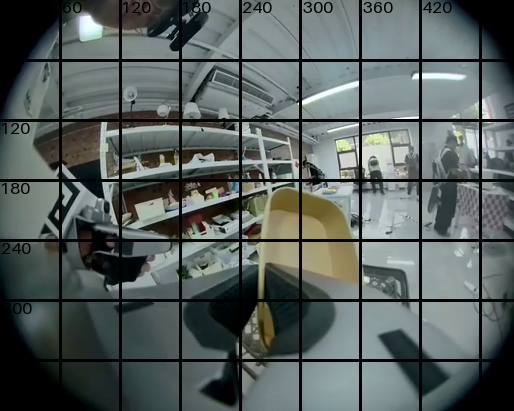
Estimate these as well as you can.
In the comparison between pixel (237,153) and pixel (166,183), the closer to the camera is pixel (166,183).
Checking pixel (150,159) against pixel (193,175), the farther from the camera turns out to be pixel (193,175).
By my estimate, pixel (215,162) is 131 cm from the camera.
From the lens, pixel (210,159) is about 136 cm away.
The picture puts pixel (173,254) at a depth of 103 cm.
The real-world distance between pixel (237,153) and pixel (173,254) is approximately 201 cm.
